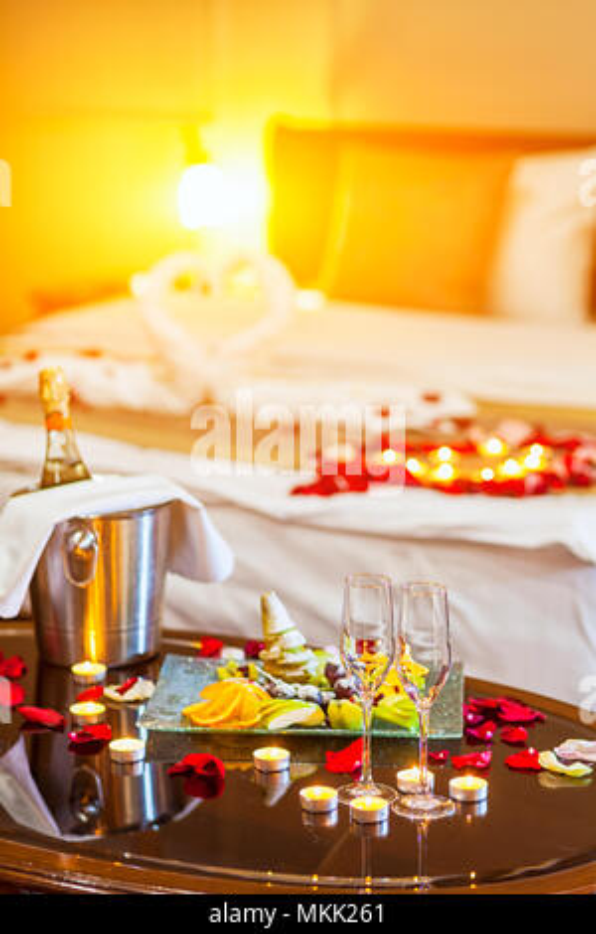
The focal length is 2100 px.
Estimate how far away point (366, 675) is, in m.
2.075
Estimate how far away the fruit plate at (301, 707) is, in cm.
233.8
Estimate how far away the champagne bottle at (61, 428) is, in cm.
264.6
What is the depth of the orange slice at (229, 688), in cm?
229.4
